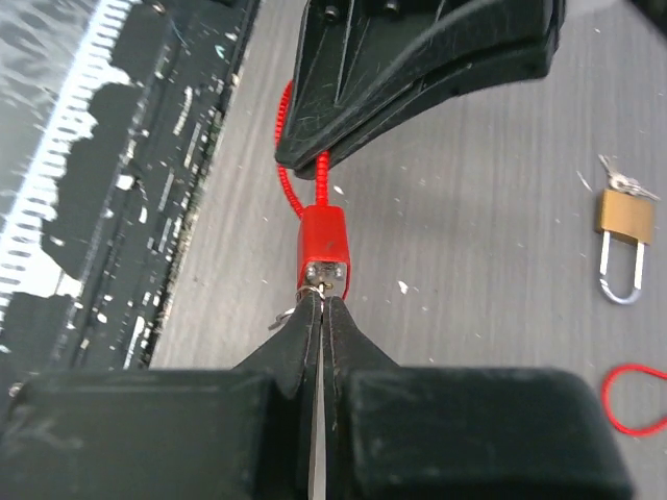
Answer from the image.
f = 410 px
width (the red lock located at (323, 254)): 1.9cm.
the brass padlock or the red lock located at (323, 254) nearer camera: The red lock.
